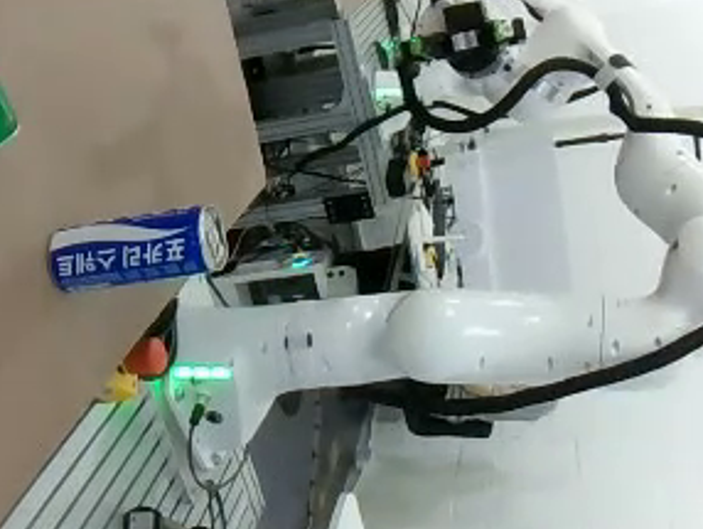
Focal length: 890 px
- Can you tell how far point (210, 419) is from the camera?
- 121 centimetres
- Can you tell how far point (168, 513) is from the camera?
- 110 centimetres
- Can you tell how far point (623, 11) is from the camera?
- 357 centimetres
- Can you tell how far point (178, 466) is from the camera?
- 116 centimetres
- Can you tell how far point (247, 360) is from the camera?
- 124 centimetres
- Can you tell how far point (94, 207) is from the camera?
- 83 centimetres
